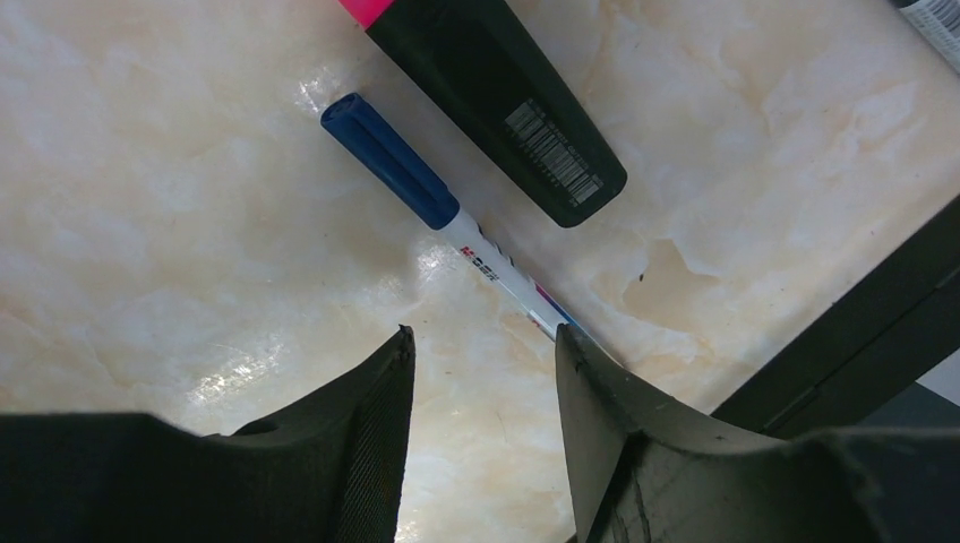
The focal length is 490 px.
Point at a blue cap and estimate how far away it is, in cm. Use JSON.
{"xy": [351, 119], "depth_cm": 11.7}
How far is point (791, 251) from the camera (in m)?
0.16
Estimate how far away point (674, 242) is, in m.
0.16
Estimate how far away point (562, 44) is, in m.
0.12
